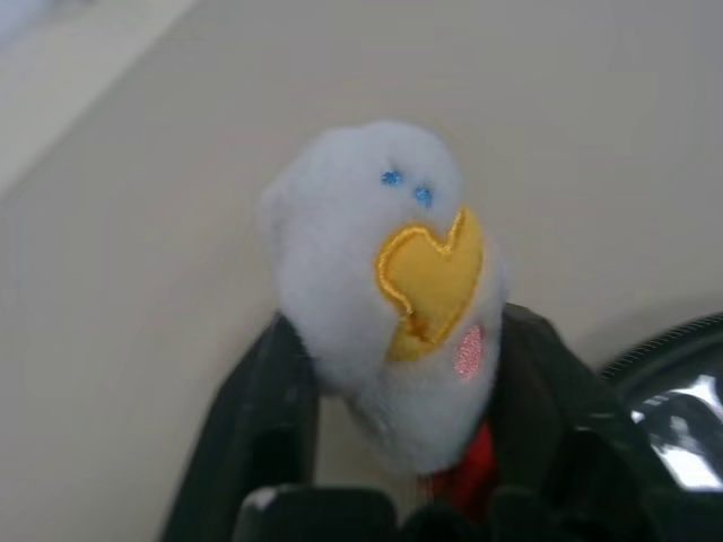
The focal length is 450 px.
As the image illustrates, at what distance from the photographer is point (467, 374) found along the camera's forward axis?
77 millimetres

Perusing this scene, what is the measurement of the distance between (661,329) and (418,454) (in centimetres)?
8.5

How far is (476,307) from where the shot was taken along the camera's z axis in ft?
0.255

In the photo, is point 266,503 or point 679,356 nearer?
point 266,503

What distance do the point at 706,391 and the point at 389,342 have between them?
0.084m

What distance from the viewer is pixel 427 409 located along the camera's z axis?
0.075 m

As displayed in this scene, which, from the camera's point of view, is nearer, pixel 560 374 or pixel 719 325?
pixel 560 374

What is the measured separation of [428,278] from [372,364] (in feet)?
0.057

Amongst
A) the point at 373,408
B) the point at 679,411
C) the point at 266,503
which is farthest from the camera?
the point at 679,411

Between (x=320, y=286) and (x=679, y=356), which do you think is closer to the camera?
(x=320, y=286)

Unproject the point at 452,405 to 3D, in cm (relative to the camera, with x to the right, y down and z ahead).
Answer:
(1.6, 2.2, 7.6)

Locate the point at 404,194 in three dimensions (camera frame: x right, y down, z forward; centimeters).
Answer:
(0.8, -1.4, 8.0)

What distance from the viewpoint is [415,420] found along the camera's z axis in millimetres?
75

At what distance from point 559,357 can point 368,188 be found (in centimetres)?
4.4

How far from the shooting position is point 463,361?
0.251ft

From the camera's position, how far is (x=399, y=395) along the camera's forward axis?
7.5cm

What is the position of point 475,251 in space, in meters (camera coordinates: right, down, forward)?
(0.021, -0.004, 0.081)

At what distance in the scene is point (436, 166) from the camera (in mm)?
86

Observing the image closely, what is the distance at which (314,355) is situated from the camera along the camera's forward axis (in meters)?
0.076

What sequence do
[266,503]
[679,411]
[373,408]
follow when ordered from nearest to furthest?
[266,503] < [373,408] < [679,411]

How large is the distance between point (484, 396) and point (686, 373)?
62 mm

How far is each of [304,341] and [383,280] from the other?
0.057 ft

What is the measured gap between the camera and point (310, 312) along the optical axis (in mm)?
76
